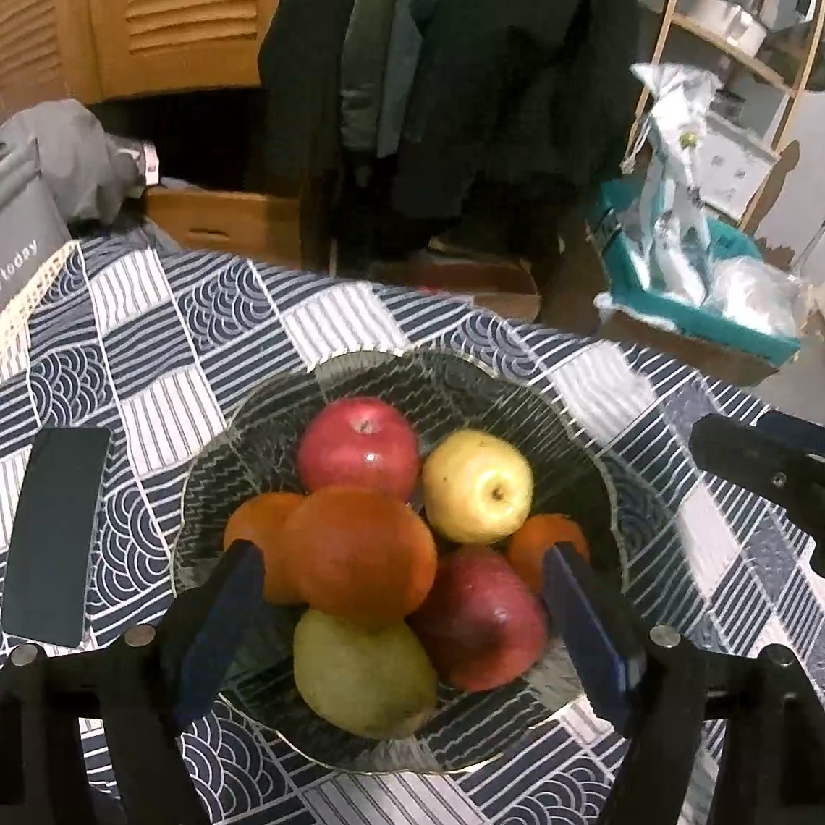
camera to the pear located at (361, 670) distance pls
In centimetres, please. 16.6
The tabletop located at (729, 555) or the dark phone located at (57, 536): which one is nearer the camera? dark phone
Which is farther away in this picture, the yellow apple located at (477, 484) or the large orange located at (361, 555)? yellow apple
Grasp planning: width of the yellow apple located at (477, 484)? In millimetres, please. 59
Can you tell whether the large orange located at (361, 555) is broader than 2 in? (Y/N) Y
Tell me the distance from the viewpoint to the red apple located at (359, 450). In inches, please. 9.0
